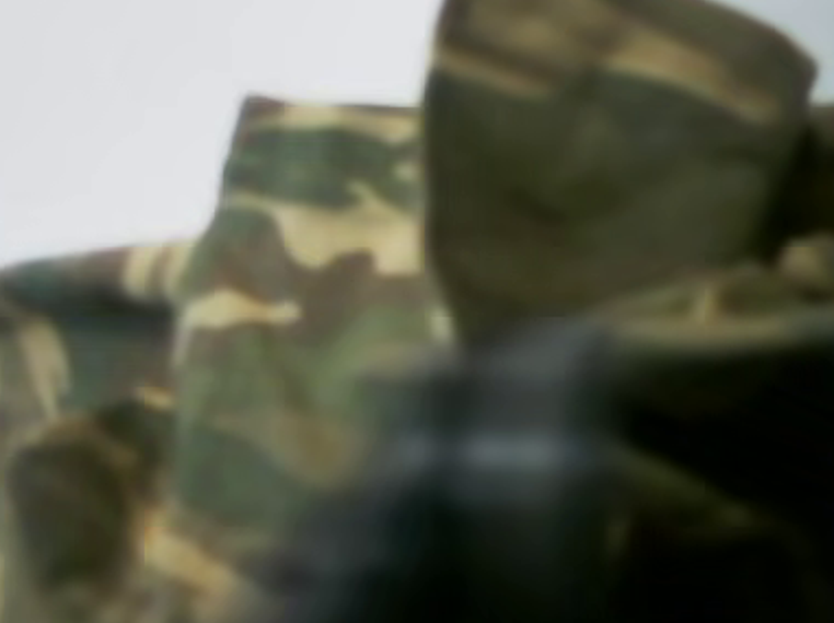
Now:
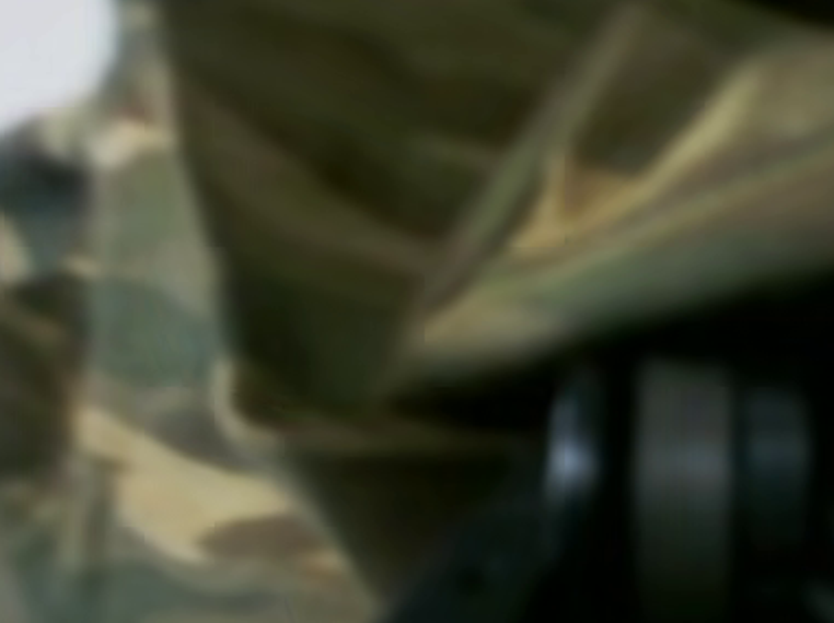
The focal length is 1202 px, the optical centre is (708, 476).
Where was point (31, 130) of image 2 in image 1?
[110, 265]
